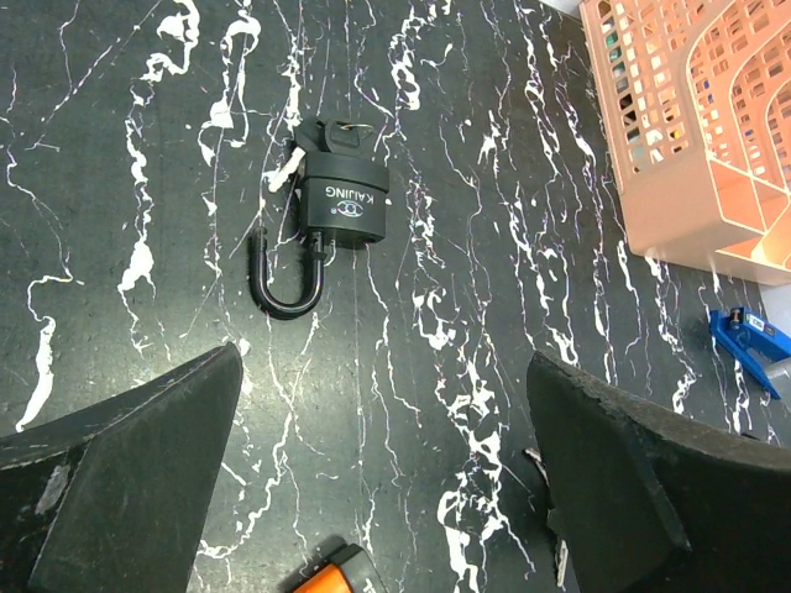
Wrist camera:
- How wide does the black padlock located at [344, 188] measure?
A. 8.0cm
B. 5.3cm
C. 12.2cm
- B
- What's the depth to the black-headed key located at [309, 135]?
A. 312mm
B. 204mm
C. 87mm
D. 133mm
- A
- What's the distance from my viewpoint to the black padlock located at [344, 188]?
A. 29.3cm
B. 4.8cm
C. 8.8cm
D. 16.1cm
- A
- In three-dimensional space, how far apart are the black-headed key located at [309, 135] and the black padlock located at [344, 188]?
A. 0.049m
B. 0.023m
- A
